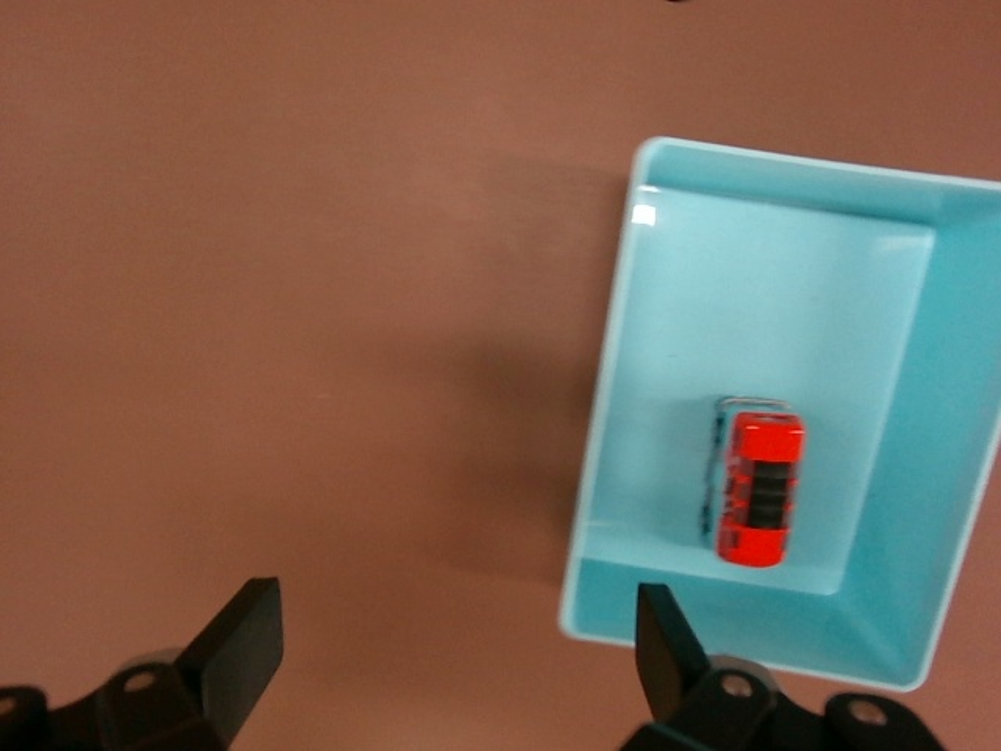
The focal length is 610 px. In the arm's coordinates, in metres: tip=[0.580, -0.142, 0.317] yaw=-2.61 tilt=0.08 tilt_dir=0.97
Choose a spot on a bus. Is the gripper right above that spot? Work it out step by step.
Bus: pixel (762, 488)
Going straight down, the gripper lands at: (515, 393)
Offset right in the image ~ 0.174 m
Offset up in the image ~ -0.058 m
Image right, in the arm's axes = (cos(yaw), sin(yaw)) = (cos(-2.61), sin(-2.61)) = (-0.862, -0.507)
Image up, in the arm's axes = (-sin(yaw), cos(yaw)) = (0.507, -0.862)
Move = offset right * image right + offset up * image up = 0.174 * (-0.862, -0.507) + (-0.058) * (0.507, -0.862) = (-0.179, -0.038) m
Goal = tip + move = (0.580, -0.142) + (-0.179, -0.038) = (0.401, -0.180) m
Distance to move = sqrt((-0.179)**2 + (-0.038)**2) = 0.183 m
Lined up (within 0.02 m)? 0.183 >= 0.02, so no
